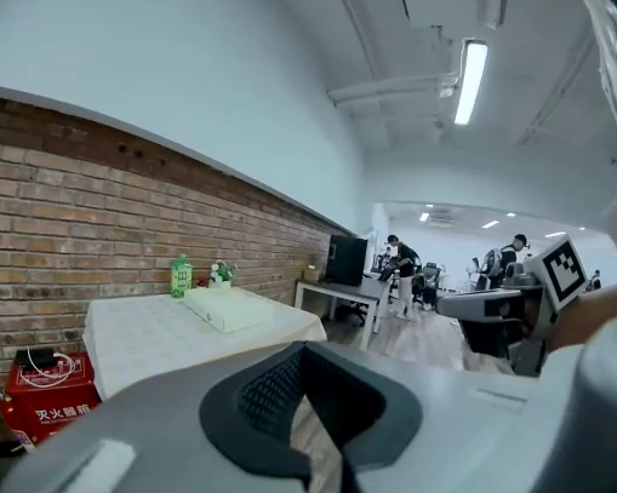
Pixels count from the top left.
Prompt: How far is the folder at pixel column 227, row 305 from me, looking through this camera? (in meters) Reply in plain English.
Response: It's roughly 0.63 metres from the lens.

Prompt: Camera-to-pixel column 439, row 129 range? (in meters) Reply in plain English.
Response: Its depth is about 2.00 metres.

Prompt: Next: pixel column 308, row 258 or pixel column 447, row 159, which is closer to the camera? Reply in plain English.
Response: pixel column 308, row 258

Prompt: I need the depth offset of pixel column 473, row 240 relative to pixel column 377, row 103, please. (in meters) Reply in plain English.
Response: My estimate is 2.50 metres.

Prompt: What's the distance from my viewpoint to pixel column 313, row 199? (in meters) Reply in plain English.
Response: Roughly 1.67 metres.

